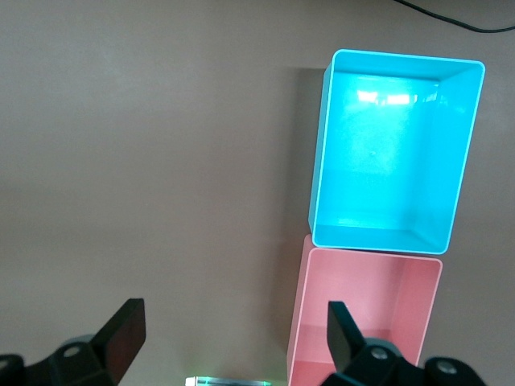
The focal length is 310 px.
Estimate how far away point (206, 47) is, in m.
0.560
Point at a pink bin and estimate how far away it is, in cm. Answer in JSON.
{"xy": [387, 291], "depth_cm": 66.3}
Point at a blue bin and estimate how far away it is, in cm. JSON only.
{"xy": [397, 112], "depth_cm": 59.1}
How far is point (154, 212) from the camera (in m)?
0.622
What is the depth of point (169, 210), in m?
0.621
